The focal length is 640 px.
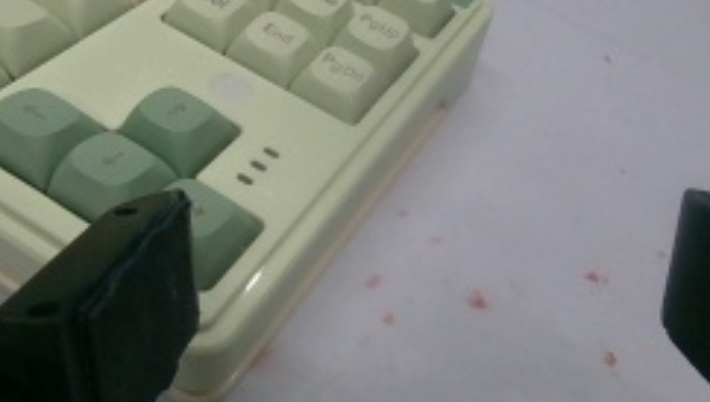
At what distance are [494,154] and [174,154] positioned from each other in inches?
4.32

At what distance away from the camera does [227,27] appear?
16.2 cm

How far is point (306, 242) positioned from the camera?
0.436 ft

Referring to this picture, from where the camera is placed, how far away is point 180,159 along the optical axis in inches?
5.27

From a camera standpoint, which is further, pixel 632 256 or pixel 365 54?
pixel 632 256

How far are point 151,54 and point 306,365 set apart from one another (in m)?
0.082

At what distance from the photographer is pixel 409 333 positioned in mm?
153

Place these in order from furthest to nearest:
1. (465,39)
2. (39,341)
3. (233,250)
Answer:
1. (465,39)
2. (233,250)
3. (39,341)

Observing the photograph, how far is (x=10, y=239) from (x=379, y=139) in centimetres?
8.1

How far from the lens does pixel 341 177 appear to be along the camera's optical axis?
0.145 metres

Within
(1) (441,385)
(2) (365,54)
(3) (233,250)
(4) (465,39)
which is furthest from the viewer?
(4) (465,39)

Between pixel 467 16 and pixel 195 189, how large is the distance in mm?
111

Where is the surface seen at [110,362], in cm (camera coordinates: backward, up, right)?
(-7.0, -1.7, -2.6)

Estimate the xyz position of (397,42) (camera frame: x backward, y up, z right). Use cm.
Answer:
(-16.6, 4.1, 1.1)

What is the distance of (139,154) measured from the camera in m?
0.128

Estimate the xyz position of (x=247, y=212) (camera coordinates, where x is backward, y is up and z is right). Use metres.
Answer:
(-0.131, -0.002, -0.022)

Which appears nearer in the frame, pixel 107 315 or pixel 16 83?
pixel 107 315

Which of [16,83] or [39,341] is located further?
[16,83]

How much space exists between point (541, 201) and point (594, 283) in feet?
0.102

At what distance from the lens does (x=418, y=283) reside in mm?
163

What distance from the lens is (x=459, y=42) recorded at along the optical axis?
188 mm

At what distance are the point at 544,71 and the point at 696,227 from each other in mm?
171

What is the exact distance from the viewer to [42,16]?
14.5cm
